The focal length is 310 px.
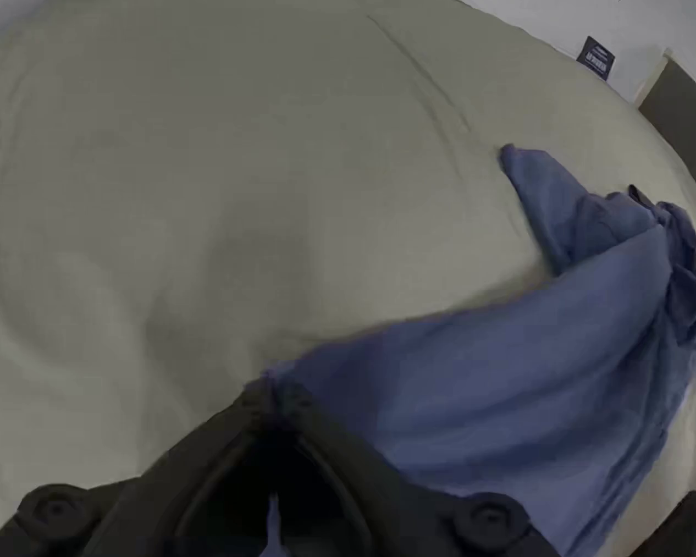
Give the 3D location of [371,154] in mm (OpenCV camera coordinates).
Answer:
(17, -78, 189)

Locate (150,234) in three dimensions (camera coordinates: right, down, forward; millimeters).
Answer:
(-97, -21, 131)

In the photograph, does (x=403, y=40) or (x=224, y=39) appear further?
(x=403, y=40)

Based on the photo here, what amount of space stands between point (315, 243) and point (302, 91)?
0.437 feet

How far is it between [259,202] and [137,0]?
47.6 cm

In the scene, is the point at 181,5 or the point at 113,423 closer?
the point at 113,423

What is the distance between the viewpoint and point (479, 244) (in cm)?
18.2

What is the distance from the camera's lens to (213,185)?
0.152 m

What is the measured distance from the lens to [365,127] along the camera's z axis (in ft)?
0.656

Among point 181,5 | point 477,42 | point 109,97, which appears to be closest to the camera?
point 109,97

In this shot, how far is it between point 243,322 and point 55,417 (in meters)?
0.100

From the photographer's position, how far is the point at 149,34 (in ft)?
0.700

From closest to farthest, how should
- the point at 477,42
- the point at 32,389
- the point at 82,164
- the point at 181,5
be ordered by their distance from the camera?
the point at 32,389
the point at 82,164
the point at 181,5
the point at 477,42

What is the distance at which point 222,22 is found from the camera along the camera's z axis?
0.244m

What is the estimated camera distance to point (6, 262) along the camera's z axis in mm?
98

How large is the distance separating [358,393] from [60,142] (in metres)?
0.247

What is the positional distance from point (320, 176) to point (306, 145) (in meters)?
0.026

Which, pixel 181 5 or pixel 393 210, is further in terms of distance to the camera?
pixel 181 5

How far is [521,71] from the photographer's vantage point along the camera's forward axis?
0.381m

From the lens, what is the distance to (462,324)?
15.8 centimetres

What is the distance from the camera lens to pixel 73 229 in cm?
11.9

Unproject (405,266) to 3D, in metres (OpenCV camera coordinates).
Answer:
(0.030, -0.006, 0.162)

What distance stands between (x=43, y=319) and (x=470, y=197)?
0.845 feet
